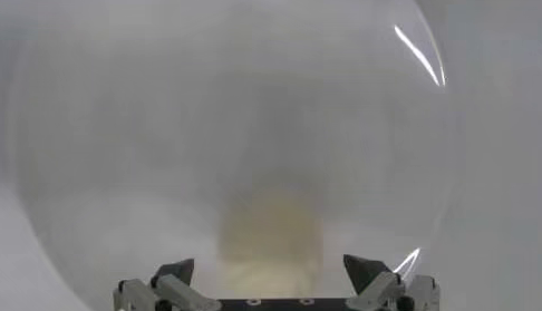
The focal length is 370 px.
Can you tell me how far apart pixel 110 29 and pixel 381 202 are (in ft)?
0.77

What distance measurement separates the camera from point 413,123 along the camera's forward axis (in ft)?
0.98

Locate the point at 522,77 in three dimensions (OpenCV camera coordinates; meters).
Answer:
(0.231, -0.071, 0.351)

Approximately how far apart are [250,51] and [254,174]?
0.295ft

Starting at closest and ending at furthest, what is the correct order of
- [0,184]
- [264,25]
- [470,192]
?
[0,184]
[264,25]
[470,192]

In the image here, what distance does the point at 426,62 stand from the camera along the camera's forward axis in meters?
0.29

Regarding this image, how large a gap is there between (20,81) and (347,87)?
8.78 inches

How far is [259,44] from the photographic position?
0.28 m

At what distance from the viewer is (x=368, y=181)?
29.7 centimetres

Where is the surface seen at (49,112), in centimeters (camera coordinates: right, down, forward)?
(-13.7, -2.7, 22.3)

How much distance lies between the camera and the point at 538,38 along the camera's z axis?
13.99 inches

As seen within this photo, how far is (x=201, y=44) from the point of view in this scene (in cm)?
26.3

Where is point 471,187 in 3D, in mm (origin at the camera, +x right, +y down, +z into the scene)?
(180, 30, 337)

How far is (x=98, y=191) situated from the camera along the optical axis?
0.24 metres

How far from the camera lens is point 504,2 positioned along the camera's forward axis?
34.4cm

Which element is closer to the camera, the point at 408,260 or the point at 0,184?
the point at 0,184

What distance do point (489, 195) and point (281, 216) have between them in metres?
0.20

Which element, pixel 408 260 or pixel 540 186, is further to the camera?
pixel 540 186

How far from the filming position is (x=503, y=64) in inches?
13.57

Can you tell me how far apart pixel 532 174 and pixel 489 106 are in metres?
0.08

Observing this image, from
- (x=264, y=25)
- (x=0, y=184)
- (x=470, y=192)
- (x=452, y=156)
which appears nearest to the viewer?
(x=0, y=184)

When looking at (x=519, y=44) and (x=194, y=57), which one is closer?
(x=194, y=57)

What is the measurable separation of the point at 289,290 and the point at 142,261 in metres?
0.11
